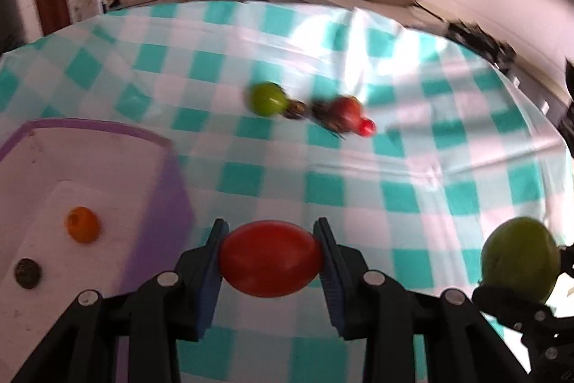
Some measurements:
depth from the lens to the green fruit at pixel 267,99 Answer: 17 inches
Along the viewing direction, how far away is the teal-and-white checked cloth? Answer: 14 inches
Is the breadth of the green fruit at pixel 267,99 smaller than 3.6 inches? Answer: yep
